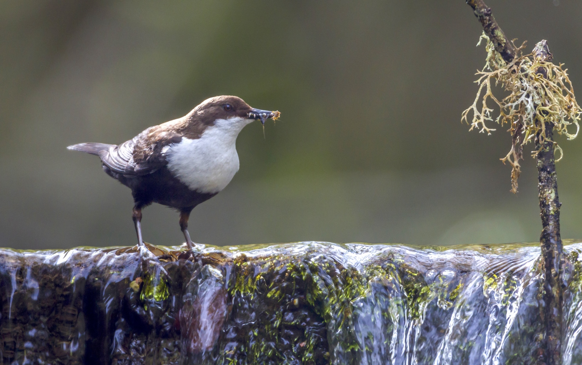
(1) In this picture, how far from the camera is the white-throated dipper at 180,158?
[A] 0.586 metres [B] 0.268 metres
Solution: [A]
